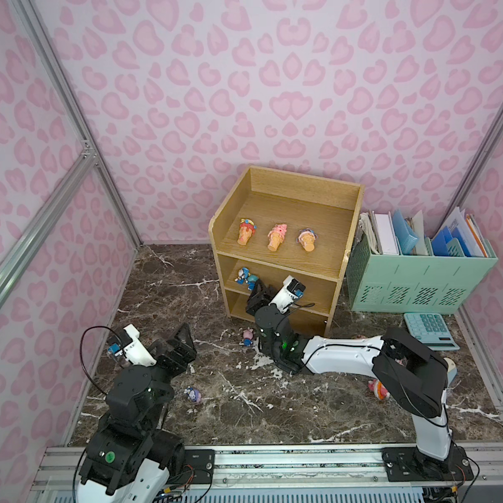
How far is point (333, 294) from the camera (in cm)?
75.4
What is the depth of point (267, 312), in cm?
66.9
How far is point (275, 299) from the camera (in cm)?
75.6
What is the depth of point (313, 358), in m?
0.625
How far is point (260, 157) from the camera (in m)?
1.016
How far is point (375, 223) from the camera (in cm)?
90.4
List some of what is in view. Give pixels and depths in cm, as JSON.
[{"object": "sprinkled ice cream cone toy", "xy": [247, 228], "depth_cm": 77.2}, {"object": "pink ice cream cone toy", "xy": [275, 236], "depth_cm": 75.7}, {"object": "papers and folders", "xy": [391, 233], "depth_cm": 88.1}, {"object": "mint green file organizer", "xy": [378, 282], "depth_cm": 90.9}]
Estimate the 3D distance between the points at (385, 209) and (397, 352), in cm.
74.8
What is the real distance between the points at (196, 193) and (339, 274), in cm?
64.9
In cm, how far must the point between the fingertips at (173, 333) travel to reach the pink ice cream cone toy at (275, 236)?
32.6
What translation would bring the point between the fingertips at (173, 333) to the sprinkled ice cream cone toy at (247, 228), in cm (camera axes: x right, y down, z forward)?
16.3, -24.5, 6.6
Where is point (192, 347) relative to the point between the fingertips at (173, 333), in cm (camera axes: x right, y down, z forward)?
5.9, 1.3, -6.7
